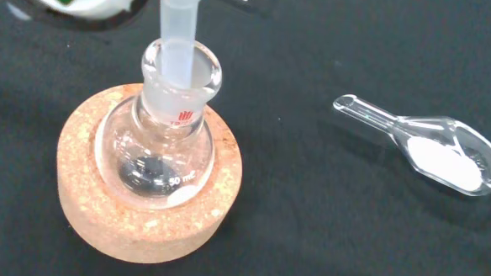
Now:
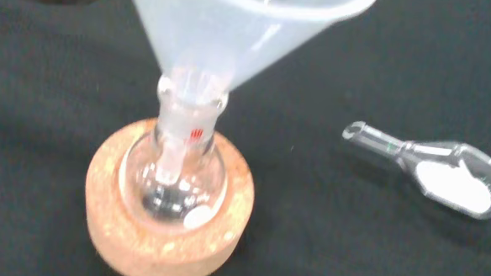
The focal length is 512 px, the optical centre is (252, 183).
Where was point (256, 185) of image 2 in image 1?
[243, 157]
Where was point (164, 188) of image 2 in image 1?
[145, 160]
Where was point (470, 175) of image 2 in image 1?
[462, 152]
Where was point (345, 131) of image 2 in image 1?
[336, 104]
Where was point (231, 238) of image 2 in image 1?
[219, 215]
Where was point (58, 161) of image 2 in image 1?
[26, 127]
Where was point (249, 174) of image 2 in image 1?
[236, 146]
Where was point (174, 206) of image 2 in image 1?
[156, 180]
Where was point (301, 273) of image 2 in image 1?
[289, 250]
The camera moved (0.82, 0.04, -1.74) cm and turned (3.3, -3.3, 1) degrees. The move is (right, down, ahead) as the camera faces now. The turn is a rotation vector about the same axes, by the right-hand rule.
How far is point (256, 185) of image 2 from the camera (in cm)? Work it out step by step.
In image 1: (243, 157)
Lens distortion: small
Without the rotation = (243, 157) rotated by (-3.3, 3.3, -1) degrees = (272, 186)
Parallax in x = 272 - 256 = 16 px
Pixels from centre = 272 - 252 = 20 px
Depth = (focal length · move right - pixels from centre · move ahead) / parallax = (512 · 0.82 - 20 · (-1.74)) / 16 = (419.84 - (-34.8)) / 16 = 454.64 / 16 = 28.4 cm
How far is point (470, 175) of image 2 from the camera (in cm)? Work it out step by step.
In image 1: (462, 152)
Lens distortion: small
Without the rotation = (462, 152) rotated by (-3.3, 3.3, -1) degrees = (497, 177)
Parallax in x = 497 - 470 = 27 px
Pixels from centre = 497 - 252 = 245 px
Depth = (focal length · move right - pixels from centre · move ahead) / parallax = (512 · 0.82 - 245 · (-1.74)) / 27 = (419.84 - (-426.3)) / 27 = 846.14 / 27 = 31.3 cm
